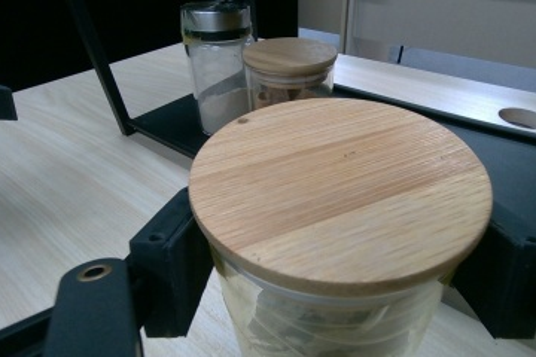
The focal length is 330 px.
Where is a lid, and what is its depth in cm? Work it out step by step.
Location: (338, 186)
Endpoints: (191, 197), (490, 197)
Span in the image = 490 − 191 = 299 px
Real span ≈ 7.0 cm
Depth = focal length × real span / span in the image = 330 × 7.0 / 299 = 7.7 cm
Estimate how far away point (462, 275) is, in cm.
8.8
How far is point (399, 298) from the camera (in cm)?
6.4
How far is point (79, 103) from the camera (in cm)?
43.3
